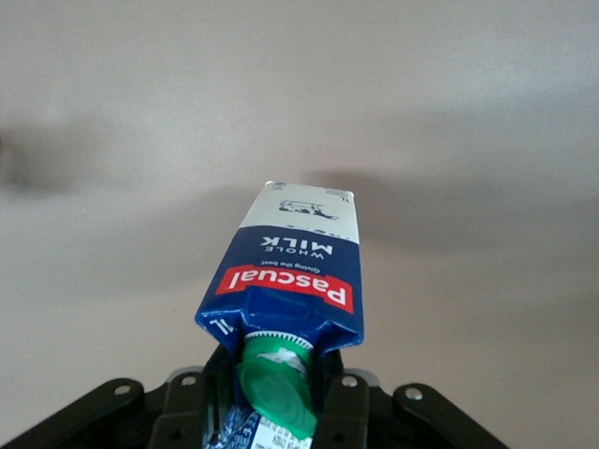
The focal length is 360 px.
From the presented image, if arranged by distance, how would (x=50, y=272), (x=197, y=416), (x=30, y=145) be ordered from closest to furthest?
(x=197, y=416) → (x=30, y=145) → (x=50, y=272)

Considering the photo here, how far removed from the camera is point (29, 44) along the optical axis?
38.4 centimetres

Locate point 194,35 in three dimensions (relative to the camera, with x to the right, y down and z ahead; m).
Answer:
(-0.113, -0.202, 0.376)

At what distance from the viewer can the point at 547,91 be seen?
0.38 metres

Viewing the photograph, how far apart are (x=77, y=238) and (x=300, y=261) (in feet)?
1.27

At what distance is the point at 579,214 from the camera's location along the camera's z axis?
0.41m

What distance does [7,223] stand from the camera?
43.9cm

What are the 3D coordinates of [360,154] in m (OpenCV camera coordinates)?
(0.065, -0.082, 0.404)

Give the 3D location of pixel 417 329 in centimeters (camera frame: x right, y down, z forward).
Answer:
(14.7, 12.9, 46.0)

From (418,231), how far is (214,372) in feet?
1.14

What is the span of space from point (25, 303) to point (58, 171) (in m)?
0.19

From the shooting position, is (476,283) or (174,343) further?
(174,343)

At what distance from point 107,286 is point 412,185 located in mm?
395

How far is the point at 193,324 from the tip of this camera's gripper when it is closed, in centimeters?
33.7

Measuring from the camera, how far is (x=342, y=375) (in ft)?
0.40

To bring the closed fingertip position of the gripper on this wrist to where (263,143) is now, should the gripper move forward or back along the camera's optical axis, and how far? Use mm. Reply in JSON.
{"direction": "forward", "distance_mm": 239}

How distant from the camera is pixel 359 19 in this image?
36.7 cm

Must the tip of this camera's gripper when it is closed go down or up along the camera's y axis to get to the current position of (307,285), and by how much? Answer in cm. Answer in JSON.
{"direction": "up", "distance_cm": 3.8}

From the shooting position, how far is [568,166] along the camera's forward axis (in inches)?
15.71

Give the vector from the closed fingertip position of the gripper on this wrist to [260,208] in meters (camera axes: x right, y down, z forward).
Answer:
(-0.017, -0.076, 0.073)

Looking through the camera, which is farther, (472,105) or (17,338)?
(17,338)

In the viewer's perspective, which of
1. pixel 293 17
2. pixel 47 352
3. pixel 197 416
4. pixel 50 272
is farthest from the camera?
pixel 47 352

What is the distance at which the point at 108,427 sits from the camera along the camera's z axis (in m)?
0.10

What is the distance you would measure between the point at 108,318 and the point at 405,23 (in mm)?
496

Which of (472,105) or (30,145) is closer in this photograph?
(472,105)

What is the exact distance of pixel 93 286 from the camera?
45.9cm

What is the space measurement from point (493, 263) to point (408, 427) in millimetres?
386
